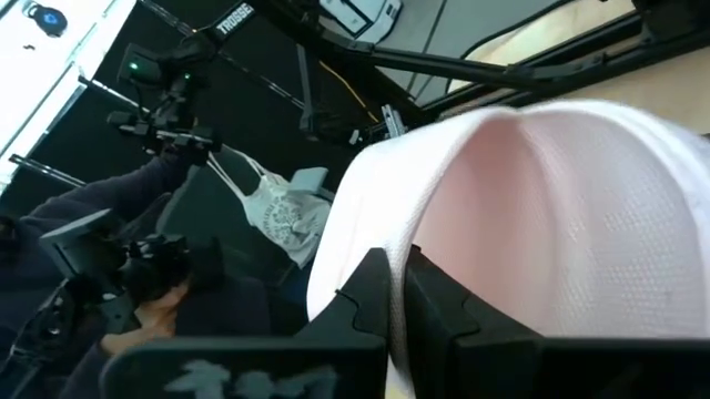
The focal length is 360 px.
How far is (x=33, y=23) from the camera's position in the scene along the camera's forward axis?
11.449ft

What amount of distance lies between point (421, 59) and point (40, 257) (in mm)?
716

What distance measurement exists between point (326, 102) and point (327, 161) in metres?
1.677

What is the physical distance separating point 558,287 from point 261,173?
134.4 cm

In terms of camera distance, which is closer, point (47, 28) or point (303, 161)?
point (303, 161)

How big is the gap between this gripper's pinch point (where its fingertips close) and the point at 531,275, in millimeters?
76

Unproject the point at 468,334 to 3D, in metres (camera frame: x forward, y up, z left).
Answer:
(0.059, -0.022, -0.018)

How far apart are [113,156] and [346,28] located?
2.634 metres

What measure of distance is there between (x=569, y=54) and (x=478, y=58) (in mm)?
198

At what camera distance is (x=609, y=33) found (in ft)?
1.358

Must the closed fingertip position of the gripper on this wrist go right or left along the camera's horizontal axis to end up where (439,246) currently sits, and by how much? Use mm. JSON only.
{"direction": "right", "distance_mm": 25}

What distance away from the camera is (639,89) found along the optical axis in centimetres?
37.7

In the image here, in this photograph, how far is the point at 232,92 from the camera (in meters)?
2.178

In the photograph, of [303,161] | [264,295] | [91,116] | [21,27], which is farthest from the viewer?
[21,27]

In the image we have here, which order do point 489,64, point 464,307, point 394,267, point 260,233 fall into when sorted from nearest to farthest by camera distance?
point 464,307, point 394,267, point 489,64, point 260,233

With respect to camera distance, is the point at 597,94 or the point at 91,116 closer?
the point at 597,94

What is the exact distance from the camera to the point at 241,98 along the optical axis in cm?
220.2

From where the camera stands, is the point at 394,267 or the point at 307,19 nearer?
the point at 394,267

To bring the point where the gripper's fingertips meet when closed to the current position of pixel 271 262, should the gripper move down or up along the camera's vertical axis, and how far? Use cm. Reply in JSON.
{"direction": "down", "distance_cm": 24.8}

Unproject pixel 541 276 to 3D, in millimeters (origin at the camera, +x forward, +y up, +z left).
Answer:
(147, -31, -76)

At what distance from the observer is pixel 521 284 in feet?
0.497

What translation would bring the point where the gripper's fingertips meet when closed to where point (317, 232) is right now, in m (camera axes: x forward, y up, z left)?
(1.297, -0.099, 0.161)

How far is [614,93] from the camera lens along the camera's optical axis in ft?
1.307

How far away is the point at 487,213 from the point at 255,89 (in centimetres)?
229.3

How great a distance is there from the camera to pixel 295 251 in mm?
1459

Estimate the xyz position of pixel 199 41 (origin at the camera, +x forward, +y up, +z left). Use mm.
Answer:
(656, 294, 288)

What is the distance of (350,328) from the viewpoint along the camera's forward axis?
6.0 centimetres
